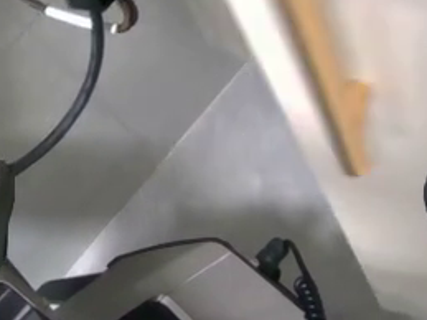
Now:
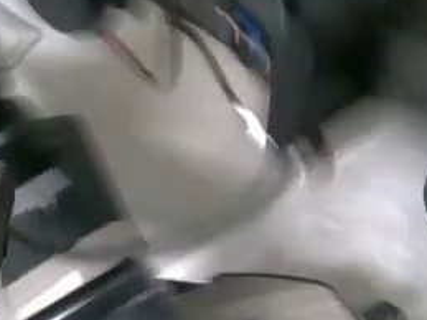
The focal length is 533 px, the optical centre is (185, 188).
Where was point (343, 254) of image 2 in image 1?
[235, 199]
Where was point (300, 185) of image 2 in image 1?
[181, 139]
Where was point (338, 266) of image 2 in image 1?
[233, 212]
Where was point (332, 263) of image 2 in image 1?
[226, 210]
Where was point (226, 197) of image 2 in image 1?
[110, 169]
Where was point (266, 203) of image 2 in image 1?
[153, 164]
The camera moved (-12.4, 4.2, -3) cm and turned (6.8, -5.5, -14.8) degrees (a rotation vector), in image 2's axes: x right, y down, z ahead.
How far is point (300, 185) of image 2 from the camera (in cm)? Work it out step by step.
Match in image 1: (181, 139)
Lens distortion: small
With the camera's turn undone = (181, 139) rotated by (-6.8, 5.5, 14.8) degrees = (236, 209)
Shift in x = 236 − 300 = -64 px
Pixels from centre = 236 − 185 = 51 px
Depth = (focal length × move right − pixels from centre × move ahead) ÷ shift = (533 × (-12.4) − 51 × (-3)) ÷ (-64) = (-6609.2 − (-153)) ÷ (-64) = -6456.2 ÷ (-64) = 100.9 cm
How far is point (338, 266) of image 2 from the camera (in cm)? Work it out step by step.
Match in image 1: (233, 212)
Lens distortion: small
With the camera's turn undone = (233, 212) rotated by (-6.8, 5.5, 14.8) degrees = (269, 295)
Shift in x = 269 − 338 = -69 px
Pixels from centre = 269 − 185 = 84 px
Depth = (focal length × move right − pixels from centre × move ahead) ÷ shift = (533 × (-12.4) − 84 × (-3)) ÷ (-69) = (-6609.2 − (-252)) ÷ (-69) = -6357.2 ÷ (-69) = 92.1 cm
